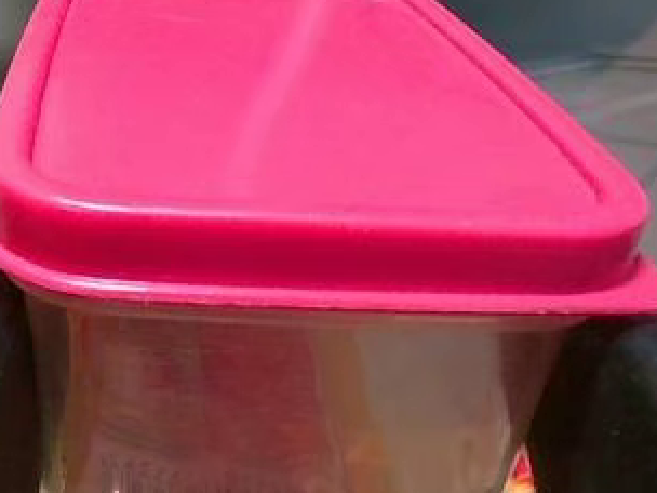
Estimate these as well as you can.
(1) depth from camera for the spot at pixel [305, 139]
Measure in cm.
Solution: 9.0
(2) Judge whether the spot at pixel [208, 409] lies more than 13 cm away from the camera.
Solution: No.
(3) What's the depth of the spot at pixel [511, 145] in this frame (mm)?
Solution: 96
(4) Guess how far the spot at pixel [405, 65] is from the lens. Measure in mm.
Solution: 119
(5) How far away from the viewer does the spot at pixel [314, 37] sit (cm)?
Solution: 12.5
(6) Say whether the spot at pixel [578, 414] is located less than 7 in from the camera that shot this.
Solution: Yes.
